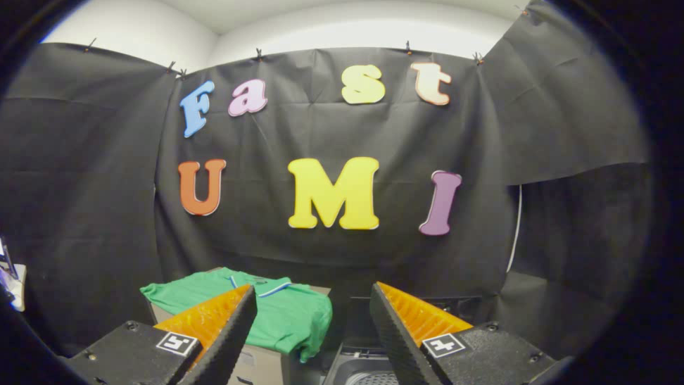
Estimate how far point <295, 258> lies from point <188, 115> in the physical scene.
(a) 3197 mm
(b) 1034 mm
(c) 588 mm
(d) 1818 mm
b
Looking at this photo, what's the depth of point <176, 165>?
(a) 453 mm
(b) 971 mm
(c) 2080 mm
b
From where this photo was taken, how far away is point <381, 218>?
(a) 538 mm
(b) 872 mm
b
Check whether the distance from the camera to point <191, 74> is below 2000 mm.
(a) Yes
(b) No
a
Estimate the distance between the camera and point <227, 190>.
(a) 302 mm
(b) 929 mm
(c) 1629 mm
(d) 530 mm
b
Give me the range from the camera to point <188, 115>.
(a) 954 mm
(b) 2084 mm
a
